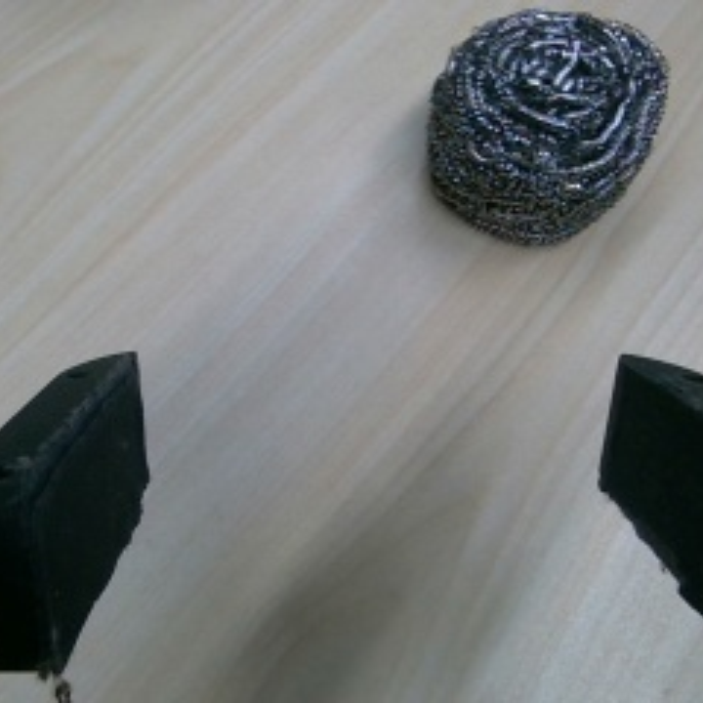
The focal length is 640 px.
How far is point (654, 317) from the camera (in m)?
0.172
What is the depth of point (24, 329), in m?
0.177
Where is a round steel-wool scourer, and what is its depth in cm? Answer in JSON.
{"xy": [549, 92], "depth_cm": 15.0}
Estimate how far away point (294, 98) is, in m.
0.205
